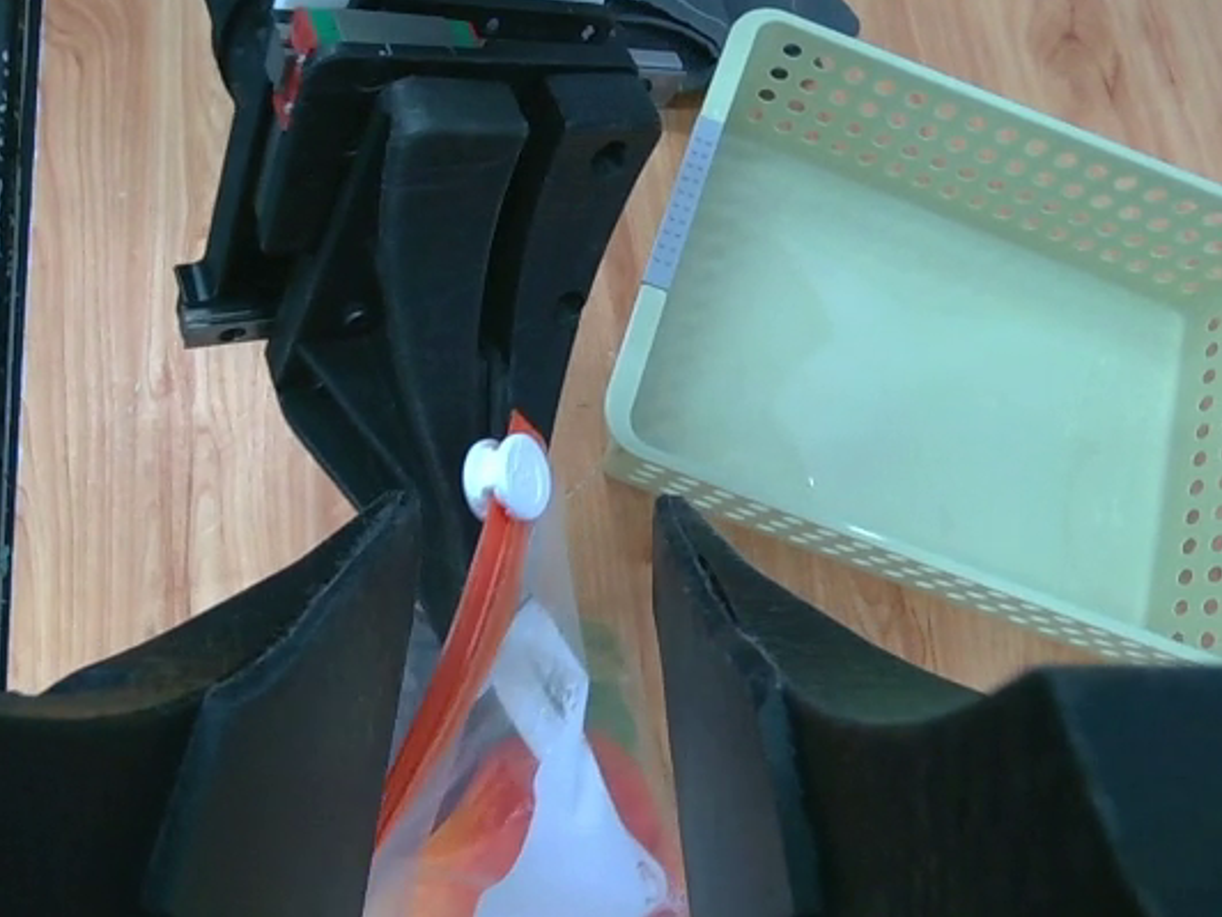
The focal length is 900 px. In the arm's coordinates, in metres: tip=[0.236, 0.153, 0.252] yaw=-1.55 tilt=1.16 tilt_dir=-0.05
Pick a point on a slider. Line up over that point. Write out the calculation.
Slider: at (513, 472)
Spot straight below the gripper: (520, 533)
Error right in the image ≈ -0.002 m
Error up in the image ≈ 0.011 m
Image right, in the arm's axes = (cos(yaw), sin(yaw)) = (cos(-1.55), sin(-1.55)) = (0.021, -1.000)
Image up, in the arm's axes = (-sin(yaw), cos(yaw)) = (1.000, 0.021)
Move = error right × image right + error up × image up = -0.002 × (0.021, -1.000) + 0.011 × (1.000, 0.021) = (0.011, 0.002) m
Goal = tip + move = (0.236, 0.153) + (0.011, 0.002) = (0.247, 0.155) m
Length of the move = √(0.011² + 0.002²) = 0.011 m
Lined up already (within 0.02 m)? 0.011 < 0.02, so yes
